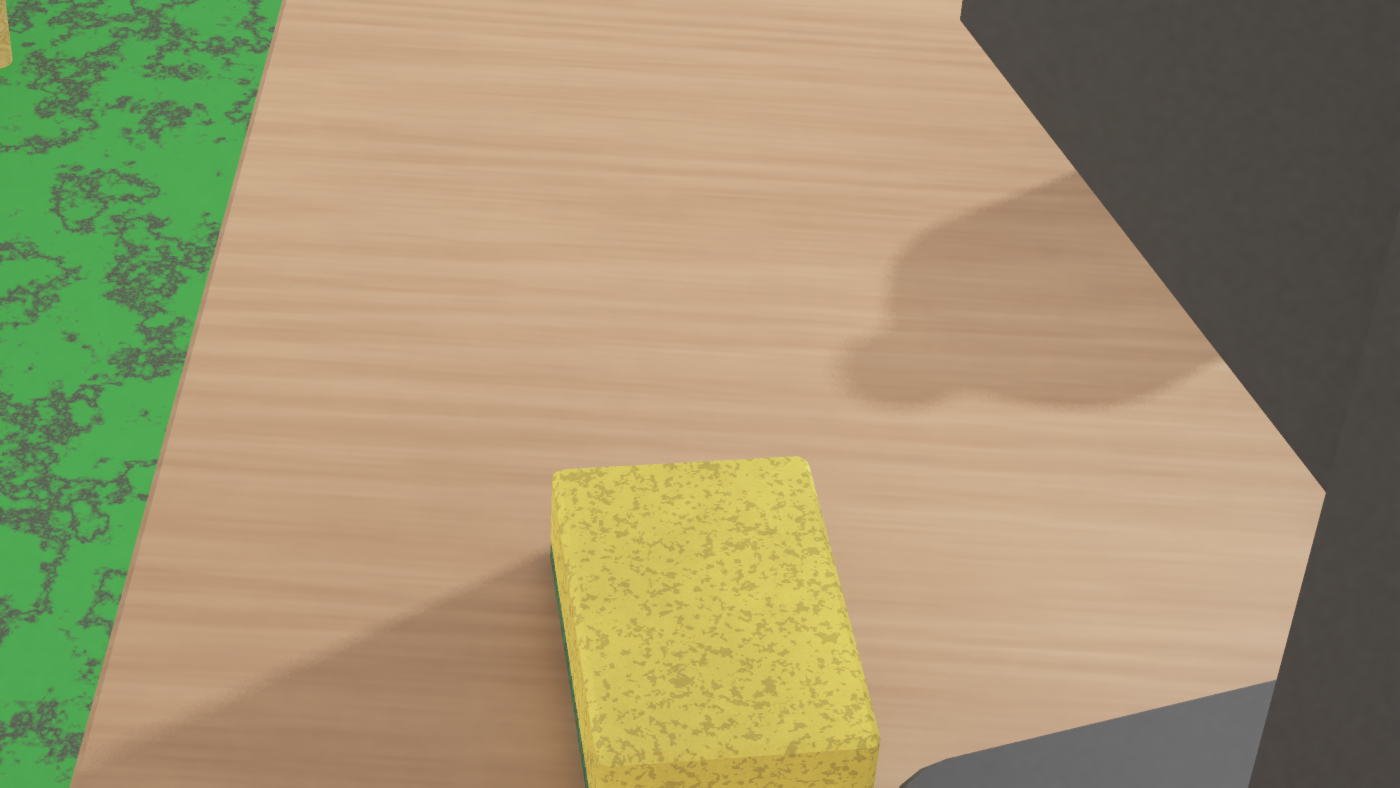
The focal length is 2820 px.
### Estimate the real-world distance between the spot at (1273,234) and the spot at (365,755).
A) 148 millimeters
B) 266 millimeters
B)

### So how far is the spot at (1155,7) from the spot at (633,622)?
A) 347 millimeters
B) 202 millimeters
B)

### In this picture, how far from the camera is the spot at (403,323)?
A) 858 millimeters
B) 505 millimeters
A)

